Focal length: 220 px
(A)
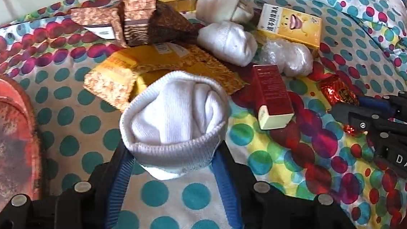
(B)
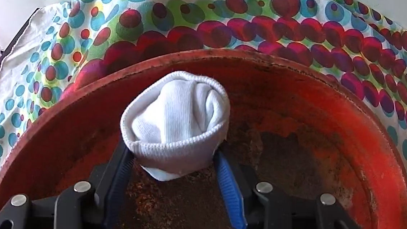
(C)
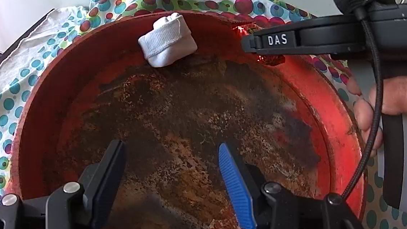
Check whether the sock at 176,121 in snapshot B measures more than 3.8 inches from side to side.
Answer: No
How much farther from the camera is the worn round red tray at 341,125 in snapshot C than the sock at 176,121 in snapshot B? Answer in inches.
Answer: 3.6 inches
